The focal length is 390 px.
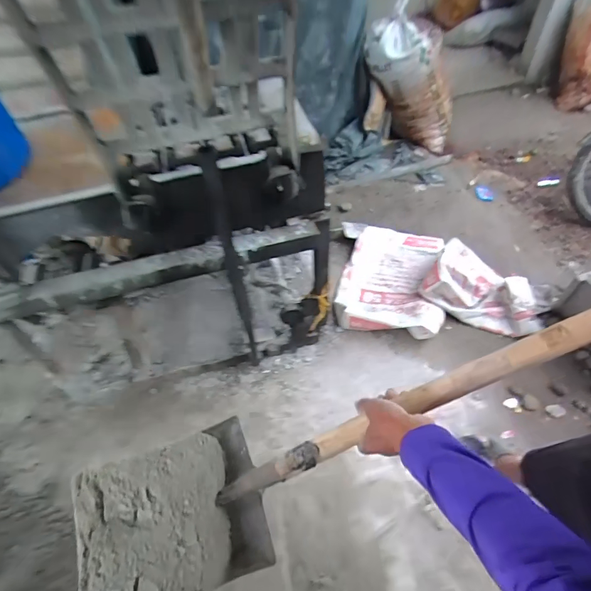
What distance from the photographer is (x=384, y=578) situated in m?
1.097

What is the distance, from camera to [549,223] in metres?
2.169

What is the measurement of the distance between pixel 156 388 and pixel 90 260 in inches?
21.81

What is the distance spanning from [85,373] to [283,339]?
0.867m

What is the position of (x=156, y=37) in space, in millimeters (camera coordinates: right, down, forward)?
(-211, -392, 596)

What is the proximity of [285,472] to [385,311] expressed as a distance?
1113mm

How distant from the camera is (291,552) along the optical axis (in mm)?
1070

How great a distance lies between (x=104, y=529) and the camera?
56.6 centimetres

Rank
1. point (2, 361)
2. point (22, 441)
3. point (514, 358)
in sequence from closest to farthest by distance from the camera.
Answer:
point (514, 358) < point (22, 441) < point (2, 361)

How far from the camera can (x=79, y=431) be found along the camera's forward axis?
1454 millimetres

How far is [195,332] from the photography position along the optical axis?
178.1cm

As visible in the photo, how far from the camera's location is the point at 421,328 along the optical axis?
1552 millimetres

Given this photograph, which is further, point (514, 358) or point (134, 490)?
point (134, 490)

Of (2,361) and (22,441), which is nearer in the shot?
(22,441)

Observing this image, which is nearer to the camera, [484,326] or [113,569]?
[113,569]

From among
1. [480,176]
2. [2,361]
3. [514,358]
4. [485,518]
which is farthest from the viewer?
[480,176]

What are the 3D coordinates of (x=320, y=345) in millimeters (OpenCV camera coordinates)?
(102, 206, 1620)

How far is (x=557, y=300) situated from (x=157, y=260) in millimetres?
1594

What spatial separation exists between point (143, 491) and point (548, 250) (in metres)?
2.126

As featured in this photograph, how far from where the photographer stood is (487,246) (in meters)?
1.925

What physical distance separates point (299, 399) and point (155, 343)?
2.265 feet

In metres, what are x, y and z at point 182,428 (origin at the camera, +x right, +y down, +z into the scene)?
(-0.445, 0.527, 1.553)

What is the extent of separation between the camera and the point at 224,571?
0.606 meters
